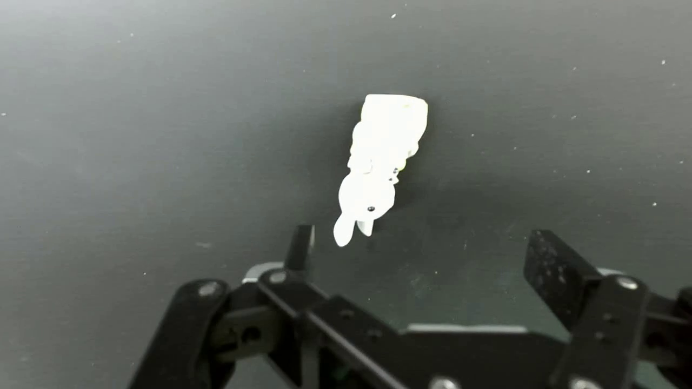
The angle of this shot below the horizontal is 64°.
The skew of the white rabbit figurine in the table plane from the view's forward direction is 19°.
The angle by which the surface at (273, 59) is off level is 0°.
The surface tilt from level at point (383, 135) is 27°.
